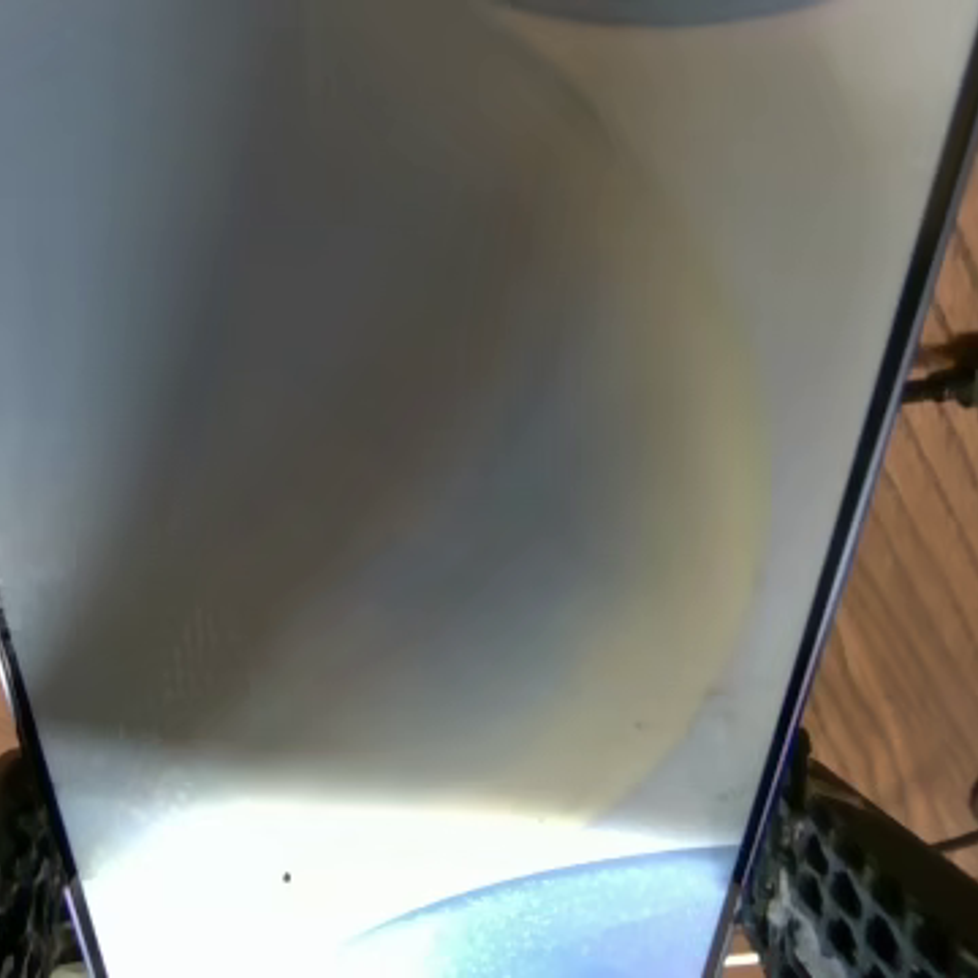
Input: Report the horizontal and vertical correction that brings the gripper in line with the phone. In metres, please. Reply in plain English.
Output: To center the phone on the tool axis, the gripper moves 0.000 meters left and 0.057 meters up.
